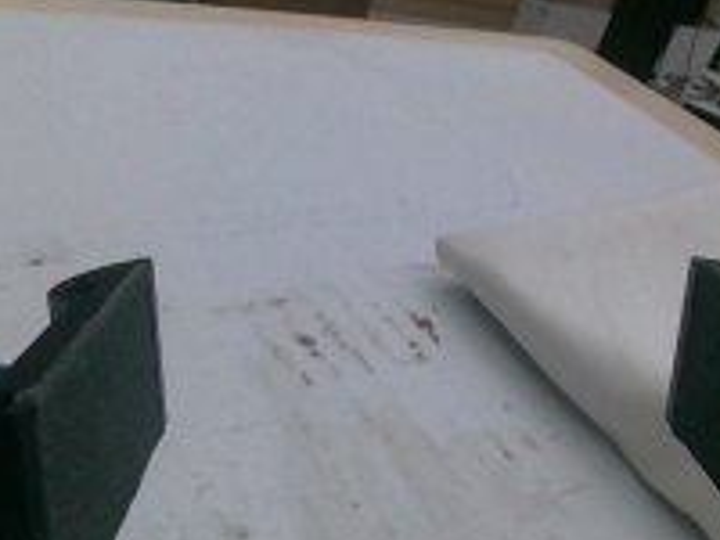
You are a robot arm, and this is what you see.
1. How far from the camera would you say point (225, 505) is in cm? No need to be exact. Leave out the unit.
18
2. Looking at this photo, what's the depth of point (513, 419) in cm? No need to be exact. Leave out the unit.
24
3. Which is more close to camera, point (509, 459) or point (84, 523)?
point (84, 523)
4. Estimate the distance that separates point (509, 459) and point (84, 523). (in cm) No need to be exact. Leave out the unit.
17
